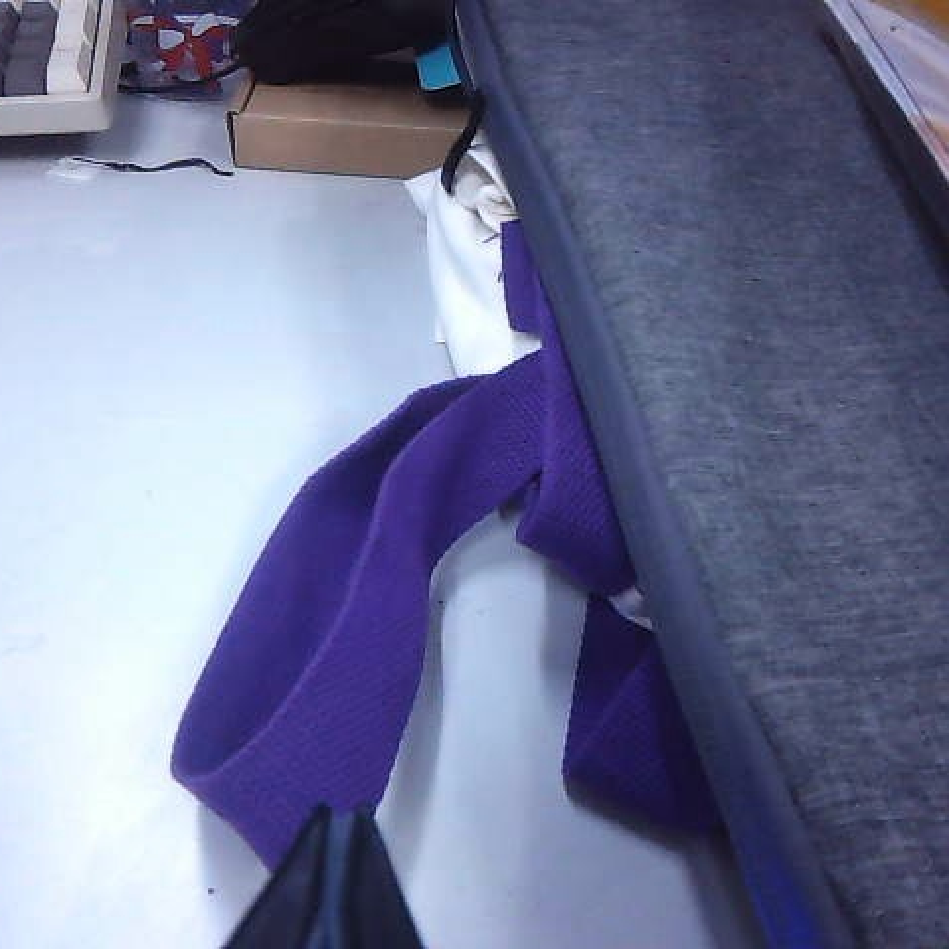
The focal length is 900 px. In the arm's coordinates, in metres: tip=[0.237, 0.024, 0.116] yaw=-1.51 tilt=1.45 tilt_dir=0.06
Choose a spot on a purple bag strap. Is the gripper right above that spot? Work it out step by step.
Purple bag strap: at (352, 635)
Going straight down, the gripper lands: below the image
Offset right in the image ≈ -0.007 m
Offset up in the image ≈ 0.088 m
Image right, in the arm's axes = (cos(yaw), sin(yaw)) = (cos(-1.51), sin(-1.51)) = (0.061, -0.998)
Image up, in the arm's axes = (-sin(yaw), cos(yaw)) = (0.998, 0.061)
Move = offset right · image right + offset up · image up = -0.007 · (0.061, -0.998) + 0.088 · (0.998, 0.061) = (0.087, 0.012) m
Goal = tip + move = (0.237, 0.024) + (0.087, 0.012) = (0.324, 0.036) m
Distance to move = √(0.087² + 0.012²) = 0.088 m
Lined up (within 0.02 m)? 0.088 ≥ 0.02, so no
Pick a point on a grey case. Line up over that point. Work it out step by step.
Grey case: at (730, 394)
Going straight down, the gripper lands: below the image
Offset right in the image ≈ 0.078 m
Offset up in the image ≈ 0.124 m
Image right, in the arm's axes = (cos(yaw), sin(yaw)) = (cos(-1.51), sin(-1.51)) = (0.061, -0.998)
Image up, in the arm's axes = (-sin(yaw), cos(yaw)) = (0.998, 0.061)
Move = offset right · image right + offset up · image up = 0.078 · (0.061, -0.998) + 0.124 · (0.998, 0.061) = (0.129, -0.070) m
Goal = tip + move = (0.237, 0.024) + (0.129, -0.070) = (0.366, -0.046) m
Distance to move = √(0.129² + (-0.070)²) = 0.147 m
Lined up already (within 0.02 m)? 0.147 ≥ 0.02, so no
